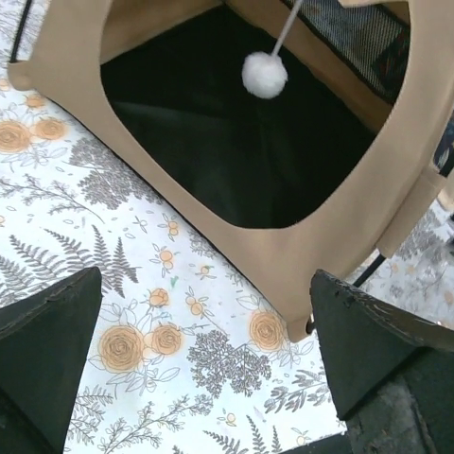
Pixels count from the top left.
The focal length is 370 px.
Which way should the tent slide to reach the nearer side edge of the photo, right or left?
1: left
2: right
2

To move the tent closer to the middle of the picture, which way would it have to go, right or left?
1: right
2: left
2

